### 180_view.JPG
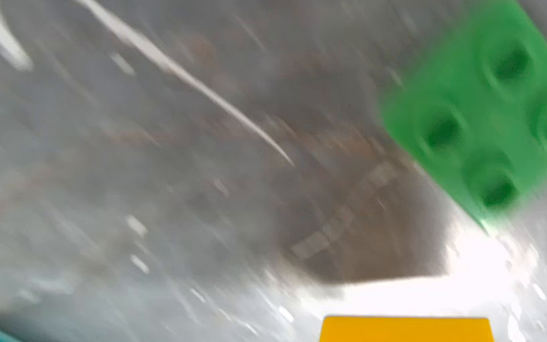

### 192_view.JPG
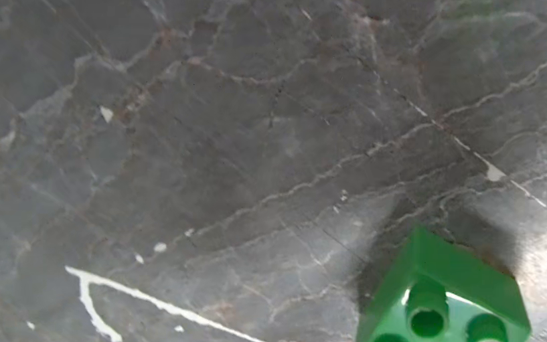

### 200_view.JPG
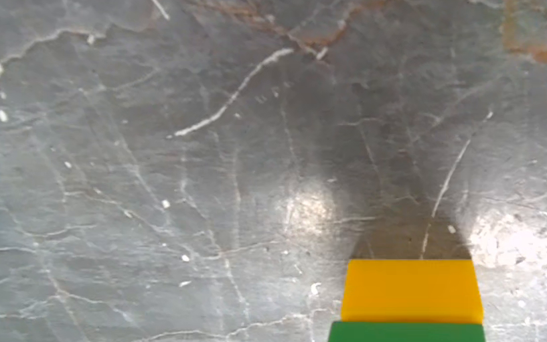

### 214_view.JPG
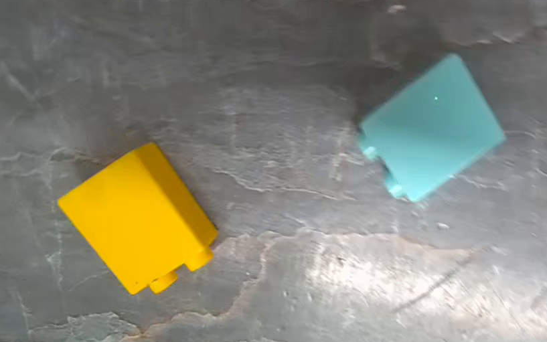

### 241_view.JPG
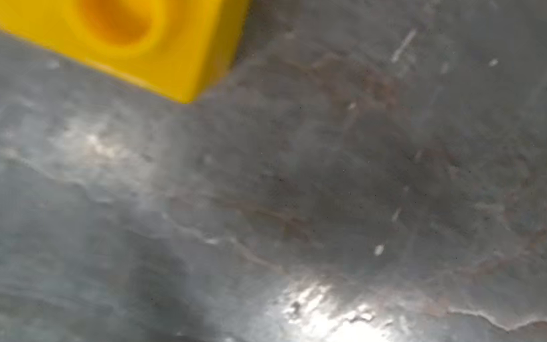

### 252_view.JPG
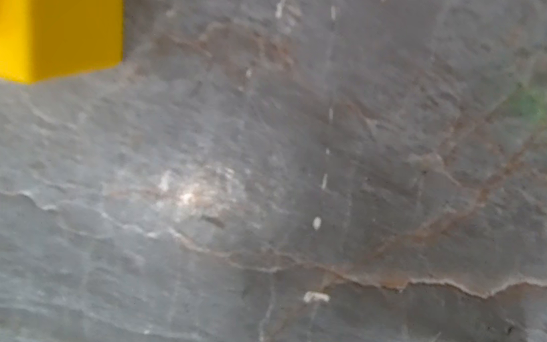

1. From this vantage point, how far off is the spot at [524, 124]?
6.6 cm, roughly.
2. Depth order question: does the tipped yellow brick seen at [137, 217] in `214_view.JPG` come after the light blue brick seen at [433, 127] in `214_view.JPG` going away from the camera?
yes
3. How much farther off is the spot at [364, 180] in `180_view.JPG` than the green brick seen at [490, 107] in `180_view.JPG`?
Roughly 3.0 cm farther from the camera.
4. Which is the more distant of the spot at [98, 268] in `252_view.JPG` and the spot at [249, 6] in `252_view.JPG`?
the spot at [98, 268] in `252_view.JPG`
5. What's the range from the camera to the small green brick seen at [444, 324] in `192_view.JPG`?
Looks like 9.0 cm.
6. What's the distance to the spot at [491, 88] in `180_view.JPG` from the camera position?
The depth is 7.4 cm.
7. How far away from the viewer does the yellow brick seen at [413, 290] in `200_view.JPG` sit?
The depth is 9.6 cm.
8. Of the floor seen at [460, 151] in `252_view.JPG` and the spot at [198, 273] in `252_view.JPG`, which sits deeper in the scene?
The spot at [198, 273] in `252_view.JPG`, it's more distant.
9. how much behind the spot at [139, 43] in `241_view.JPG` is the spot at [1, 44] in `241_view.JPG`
2.6 cm behind.
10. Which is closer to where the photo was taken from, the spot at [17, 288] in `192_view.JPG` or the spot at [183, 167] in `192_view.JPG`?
Pretty sure it's the spot at [183, 167] in `192_view.JPG`.
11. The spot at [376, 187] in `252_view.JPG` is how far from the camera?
Roughly 7.6 cm from the viewpoint.
